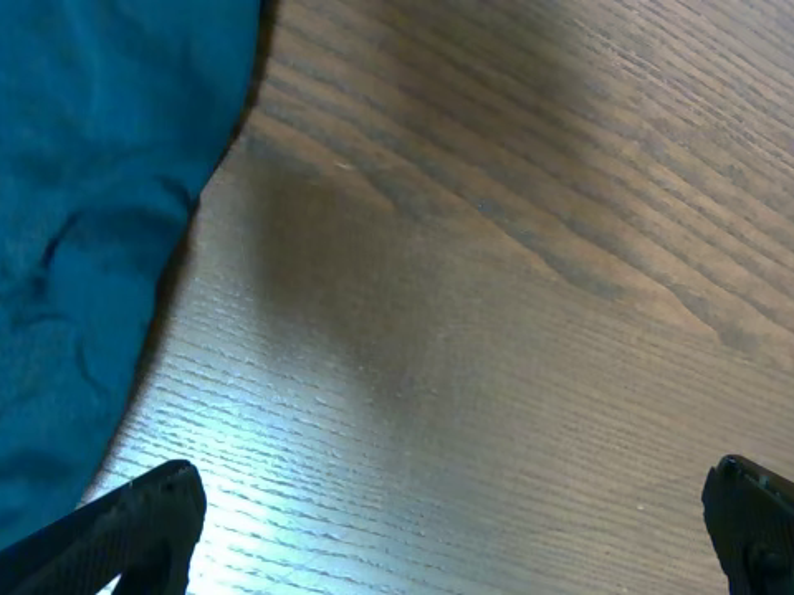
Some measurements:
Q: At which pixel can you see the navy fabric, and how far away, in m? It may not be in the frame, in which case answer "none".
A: x=37, y=215, 0.15 meters
